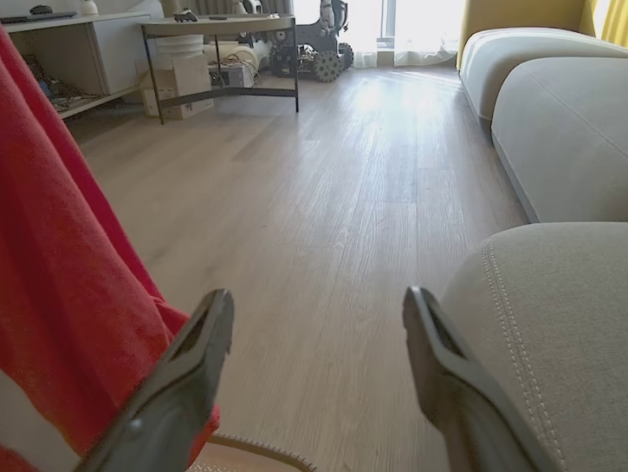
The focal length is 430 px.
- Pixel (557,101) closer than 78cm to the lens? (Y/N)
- N
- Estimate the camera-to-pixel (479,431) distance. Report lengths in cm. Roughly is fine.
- approximately 7cm
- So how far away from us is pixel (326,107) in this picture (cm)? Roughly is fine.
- approximately 268cm
